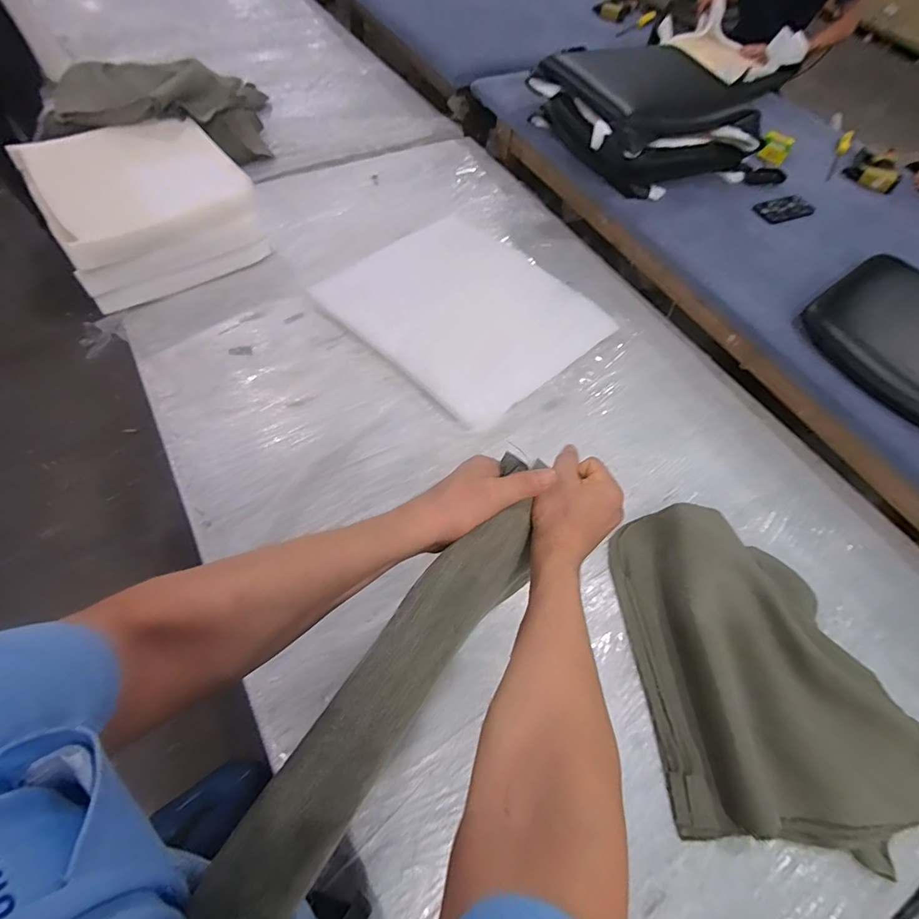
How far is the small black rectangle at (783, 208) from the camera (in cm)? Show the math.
Edge pixels: (758, 216), (809, 203)
Actual size ≈ 14.3 cm
Size in pixels = √((809 - 758)² + (216 - 203)²) = 53 px
Focal length ≈ 460 px
Distance = focal length × actual size / size in pixels = 460 × 14.3 / 53 = 124.1 cm
